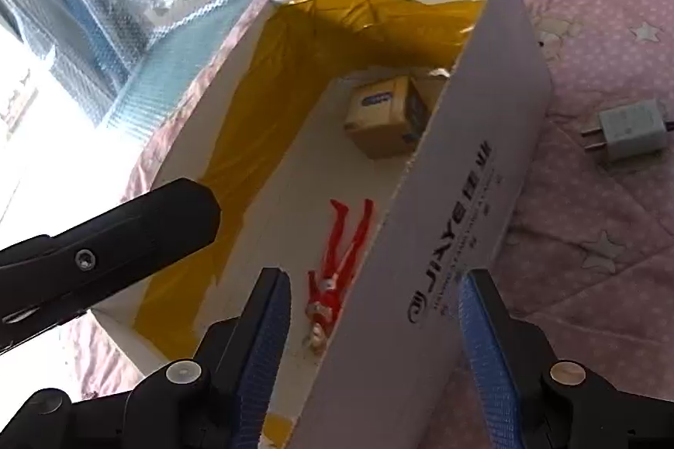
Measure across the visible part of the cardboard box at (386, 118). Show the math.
Real size ≈ 6.0 cm
Opposite edges: (377, 82), (396, 155)
Size in pixels = sqrt((396 - 377)^2 + (155 - 82)^2) = 75 px
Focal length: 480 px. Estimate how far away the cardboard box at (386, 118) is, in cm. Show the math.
Depth = focal length * real size / size in pixels = 480 * 6.0 / 75 = 38.4 cm
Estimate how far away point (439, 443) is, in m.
0.249
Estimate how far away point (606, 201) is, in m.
0.281
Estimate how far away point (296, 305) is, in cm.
36.1
